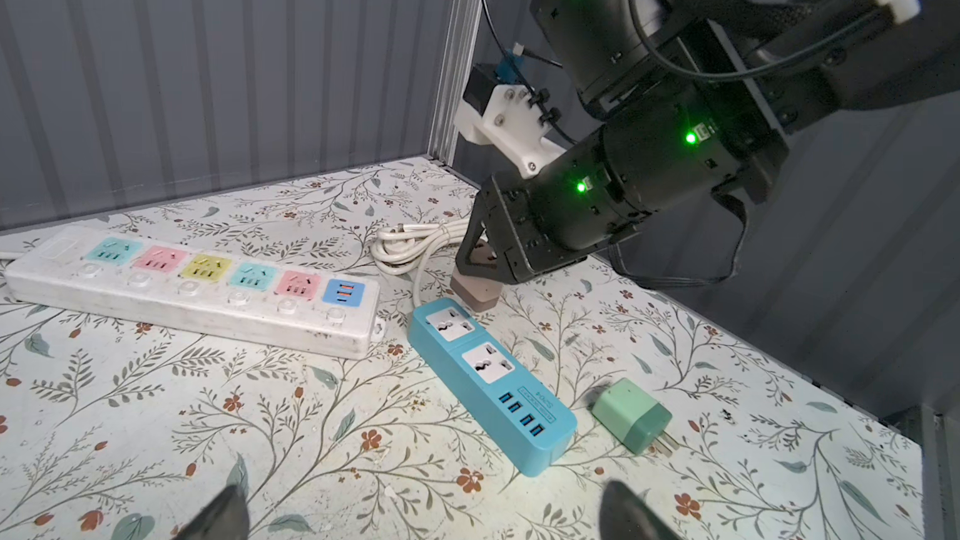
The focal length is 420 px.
**Is the blue power strip at x=520, y=413 more than 9 cm in width? (yes/no)**
No

